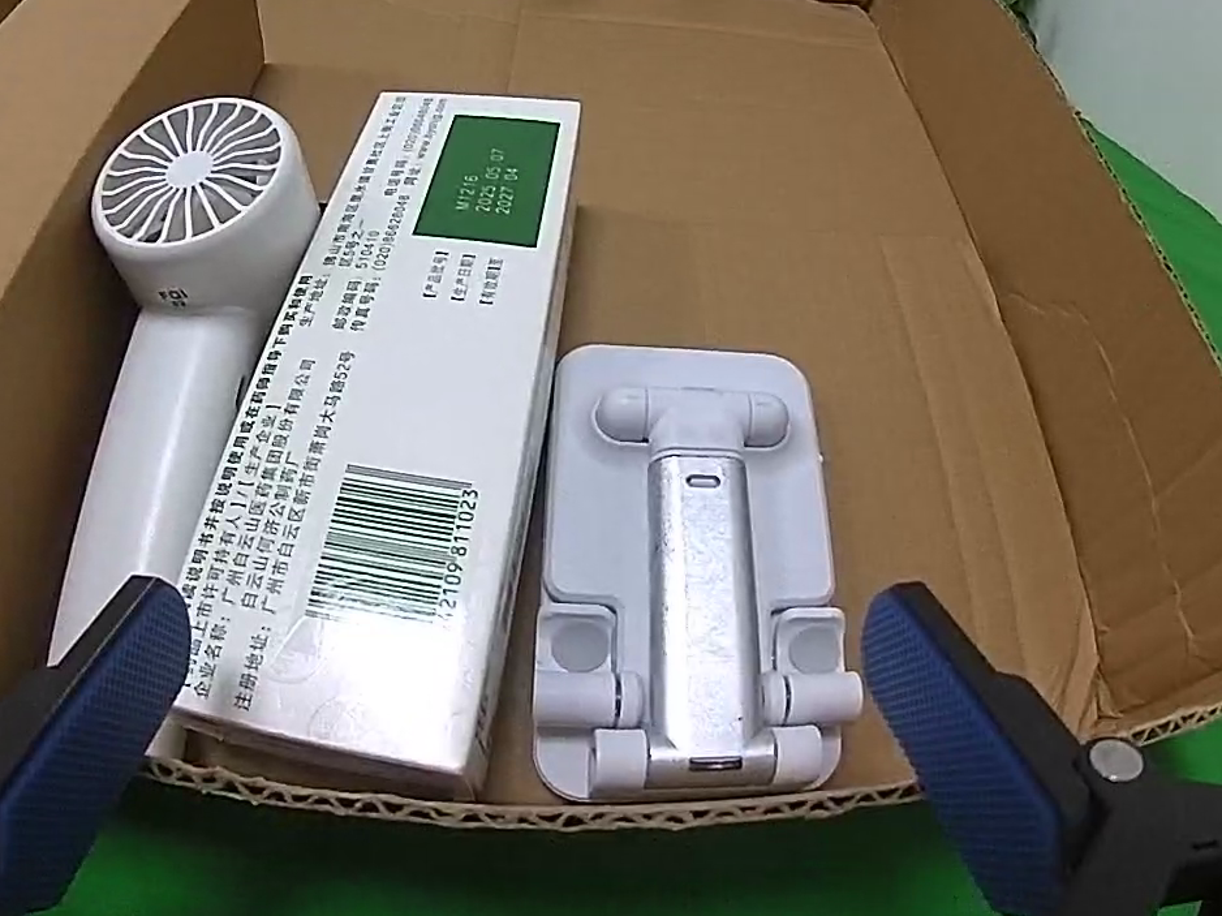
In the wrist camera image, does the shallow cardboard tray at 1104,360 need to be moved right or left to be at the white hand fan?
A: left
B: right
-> A
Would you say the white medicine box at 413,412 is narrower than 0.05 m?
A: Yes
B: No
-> B
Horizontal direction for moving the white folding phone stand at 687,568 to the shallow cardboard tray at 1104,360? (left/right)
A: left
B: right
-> B
